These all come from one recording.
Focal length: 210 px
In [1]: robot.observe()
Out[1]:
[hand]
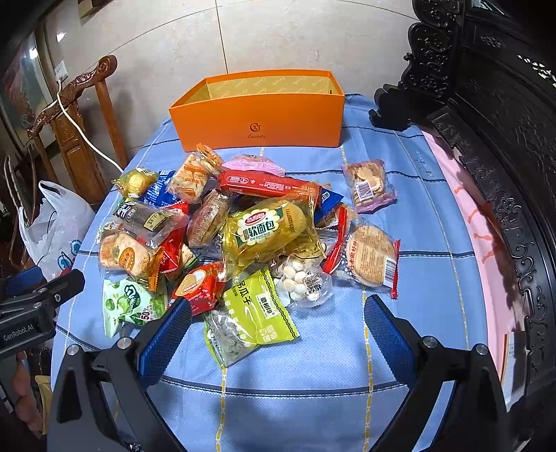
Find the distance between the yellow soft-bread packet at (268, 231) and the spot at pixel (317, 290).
Roughly 76 mm
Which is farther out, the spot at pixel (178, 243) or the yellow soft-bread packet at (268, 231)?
The spot at pixel (178, 243)
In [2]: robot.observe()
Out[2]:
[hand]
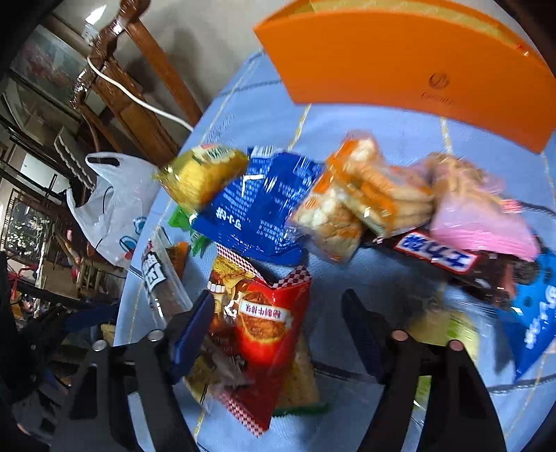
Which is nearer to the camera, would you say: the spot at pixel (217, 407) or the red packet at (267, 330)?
The red packet at (267, 330)
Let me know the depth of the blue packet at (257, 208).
Roughly 148 mm
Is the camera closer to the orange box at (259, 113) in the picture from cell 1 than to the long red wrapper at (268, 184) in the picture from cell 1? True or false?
False
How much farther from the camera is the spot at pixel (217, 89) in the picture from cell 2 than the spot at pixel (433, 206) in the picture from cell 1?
180 mm
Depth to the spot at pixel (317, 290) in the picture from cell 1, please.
Roughly 202 mm
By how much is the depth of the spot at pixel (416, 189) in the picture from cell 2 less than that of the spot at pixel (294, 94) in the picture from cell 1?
199 mm
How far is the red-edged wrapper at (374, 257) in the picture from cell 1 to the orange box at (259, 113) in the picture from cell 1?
Roughly 300 mm
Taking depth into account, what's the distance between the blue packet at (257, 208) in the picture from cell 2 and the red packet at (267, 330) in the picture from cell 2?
Roughly 81 mm
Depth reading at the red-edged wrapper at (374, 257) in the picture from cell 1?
Roughly 226 mm
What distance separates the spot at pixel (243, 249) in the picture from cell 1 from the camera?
Roughly 191 mm
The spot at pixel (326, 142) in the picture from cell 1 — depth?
Roughly 377 mm
